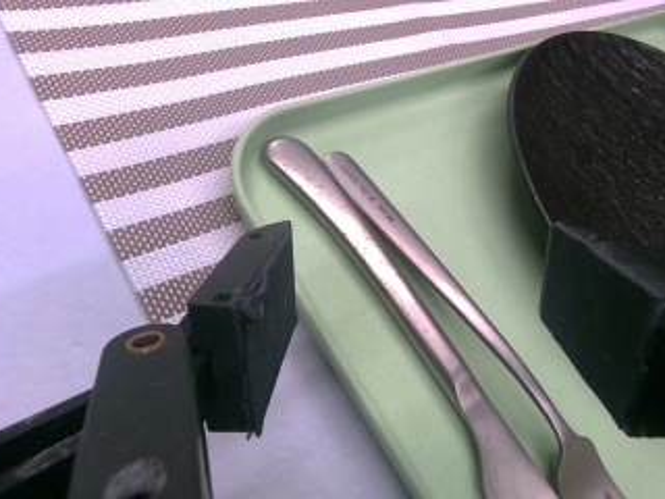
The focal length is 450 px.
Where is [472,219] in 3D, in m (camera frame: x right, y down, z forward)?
(0.059, -0.013, 0.185)

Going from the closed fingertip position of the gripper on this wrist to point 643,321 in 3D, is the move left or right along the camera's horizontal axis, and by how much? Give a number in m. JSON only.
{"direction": "right", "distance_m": 0.029}

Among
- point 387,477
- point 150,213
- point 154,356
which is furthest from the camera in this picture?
point 150,213

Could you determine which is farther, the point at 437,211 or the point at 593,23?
the point at 593,23

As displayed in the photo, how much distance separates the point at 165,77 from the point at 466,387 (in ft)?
0.533

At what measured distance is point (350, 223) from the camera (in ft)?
0.535

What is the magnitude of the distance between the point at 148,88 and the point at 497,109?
0.160 meters

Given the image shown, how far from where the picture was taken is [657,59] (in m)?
0.243

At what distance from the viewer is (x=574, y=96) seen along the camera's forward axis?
22.0 cm

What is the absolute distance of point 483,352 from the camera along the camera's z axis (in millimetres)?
157

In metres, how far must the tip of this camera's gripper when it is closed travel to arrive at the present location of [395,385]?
0.053

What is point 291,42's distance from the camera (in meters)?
0.211

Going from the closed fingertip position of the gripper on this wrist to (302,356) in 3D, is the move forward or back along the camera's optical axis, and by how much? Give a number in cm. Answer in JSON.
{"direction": "forward", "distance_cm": 3.4}

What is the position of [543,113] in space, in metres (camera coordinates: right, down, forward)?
(0.100, -0.065, 0.206)

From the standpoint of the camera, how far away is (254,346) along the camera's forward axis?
0.076 m

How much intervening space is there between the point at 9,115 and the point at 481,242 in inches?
6.86

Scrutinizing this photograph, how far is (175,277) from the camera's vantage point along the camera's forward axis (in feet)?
0.481

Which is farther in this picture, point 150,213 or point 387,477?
point 150,213

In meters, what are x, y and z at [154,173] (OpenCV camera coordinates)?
(-0.061, -0.026, 0.162)

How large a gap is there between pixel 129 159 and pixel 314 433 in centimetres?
11.1

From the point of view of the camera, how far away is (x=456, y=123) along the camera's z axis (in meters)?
0.209

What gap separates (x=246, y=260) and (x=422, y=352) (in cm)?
8.6

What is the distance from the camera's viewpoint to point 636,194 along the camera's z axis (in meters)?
0.207

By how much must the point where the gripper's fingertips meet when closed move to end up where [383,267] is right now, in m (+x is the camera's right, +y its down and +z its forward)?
(-0.002, 0.004, 0.050)

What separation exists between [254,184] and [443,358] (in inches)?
3.55

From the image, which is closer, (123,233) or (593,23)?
(123,233)

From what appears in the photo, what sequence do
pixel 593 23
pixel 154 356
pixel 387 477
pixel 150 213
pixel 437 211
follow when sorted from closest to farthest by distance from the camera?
pixel 154 356, pixel 387 477, pixel 150 213, pixel 437 211, pixel 593 23
